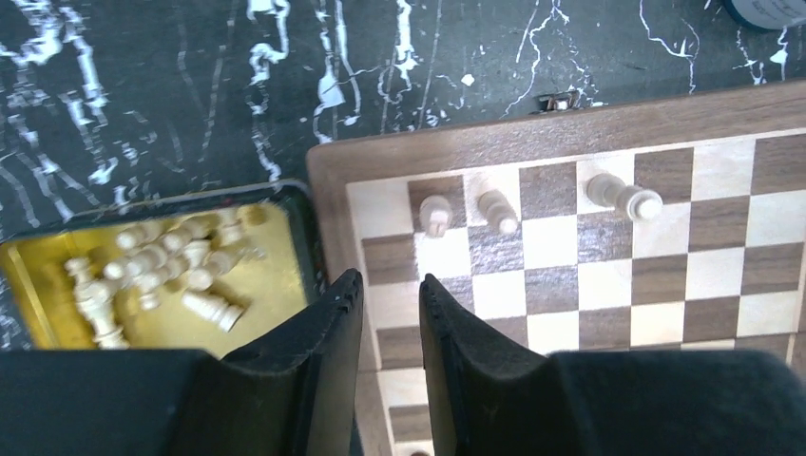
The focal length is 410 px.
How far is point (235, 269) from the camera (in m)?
0.27
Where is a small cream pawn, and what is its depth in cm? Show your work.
Position in the image: (440, 211)
Opposite edges: (419, 216), (451, 216)
Size in the image = 451 - 419 = 32 px
Physical size: about 1.6 cm
Depth = focal length * physical size / size in the image = 410 * 1.6 / 32 = 20.5 cm
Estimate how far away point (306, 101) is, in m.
0.24
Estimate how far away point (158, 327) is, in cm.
28.7
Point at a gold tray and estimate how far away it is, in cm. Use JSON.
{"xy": [261, 285], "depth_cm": 27.4}
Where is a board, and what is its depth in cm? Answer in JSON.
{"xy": [683, 280], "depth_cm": 23.5}
